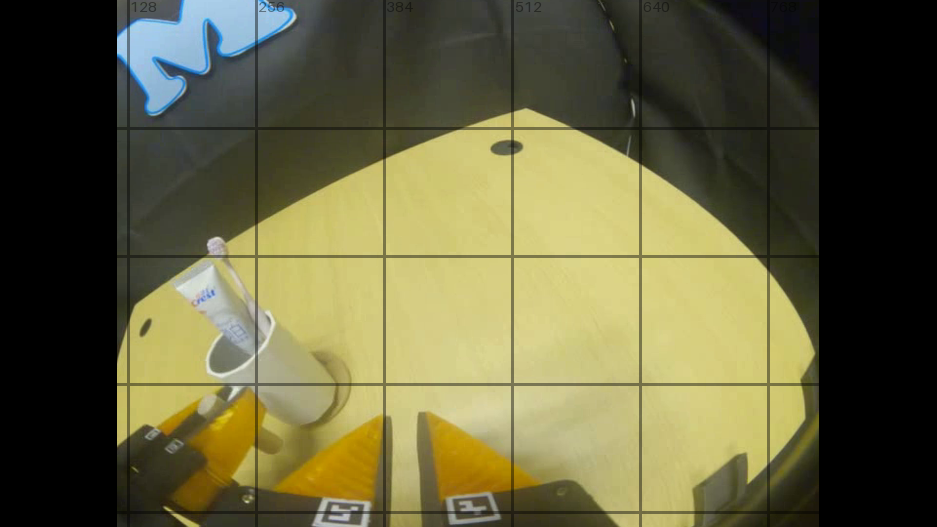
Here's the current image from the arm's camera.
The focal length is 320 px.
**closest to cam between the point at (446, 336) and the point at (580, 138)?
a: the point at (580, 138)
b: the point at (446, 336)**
b

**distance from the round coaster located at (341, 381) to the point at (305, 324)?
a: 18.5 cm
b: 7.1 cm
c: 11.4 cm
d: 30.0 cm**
c

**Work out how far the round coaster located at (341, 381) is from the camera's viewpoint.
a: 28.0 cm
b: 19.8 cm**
a

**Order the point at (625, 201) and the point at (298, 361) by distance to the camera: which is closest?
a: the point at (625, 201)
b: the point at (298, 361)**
b

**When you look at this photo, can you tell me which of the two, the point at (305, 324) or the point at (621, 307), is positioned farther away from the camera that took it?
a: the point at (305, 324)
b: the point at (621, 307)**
a

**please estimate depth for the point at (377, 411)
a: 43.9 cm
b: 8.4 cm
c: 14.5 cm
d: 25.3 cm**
d

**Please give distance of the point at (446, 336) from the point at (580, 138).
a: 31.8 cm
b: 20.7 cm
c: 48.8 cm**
c

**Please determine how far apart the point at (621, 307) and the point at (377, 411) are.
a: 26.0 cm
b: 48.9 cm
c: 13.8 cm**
a

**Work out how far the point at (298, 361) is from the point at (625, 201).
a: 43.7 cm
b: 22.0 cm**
a

